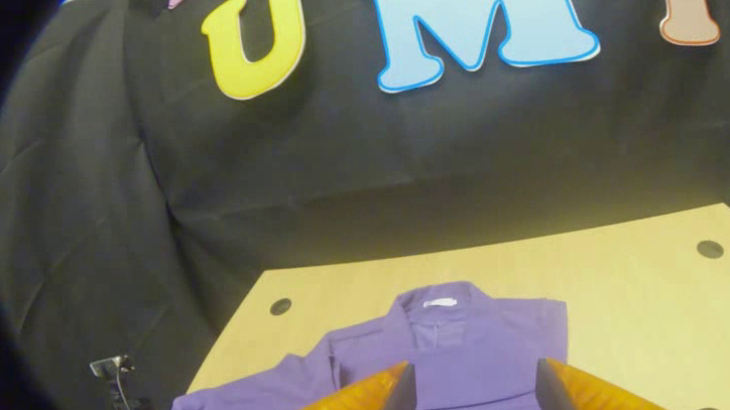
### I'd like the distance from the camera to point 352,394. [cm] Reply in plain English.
Close to 11.2 cm.

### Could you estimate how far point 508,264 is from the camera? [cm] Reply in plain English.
About 53.2 cm.

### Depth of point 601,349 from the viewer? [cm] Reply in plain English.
Its depth is about 29.1 cm.

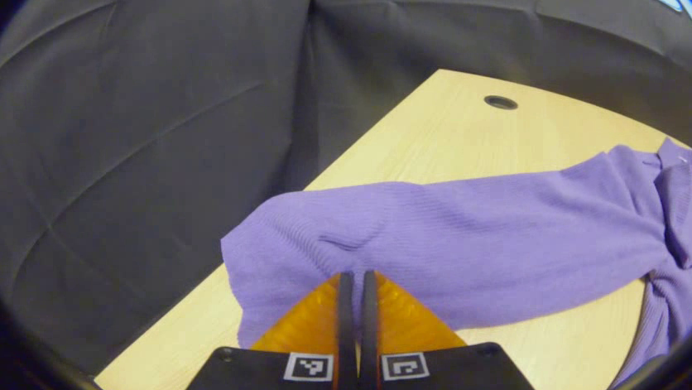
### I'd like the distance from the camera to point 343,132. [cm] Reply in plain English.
Close to 90.3 cm.

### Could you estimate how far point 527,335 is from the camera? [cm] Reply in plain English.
About 11.1 cm.

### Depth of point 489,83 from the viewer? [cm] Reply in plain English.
Its depth is about 43.5 cm.

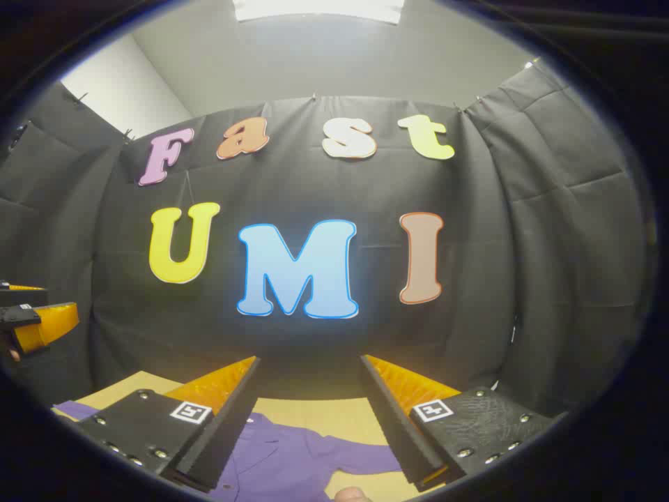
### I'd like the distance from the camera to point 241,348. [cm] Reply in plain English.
Close to 61.8 cm.

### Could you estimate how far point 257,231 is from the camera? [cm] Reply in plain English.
About 68.1 cm.

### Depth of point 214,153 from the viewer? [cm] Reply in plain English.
Its depth is about 70.9 cm.

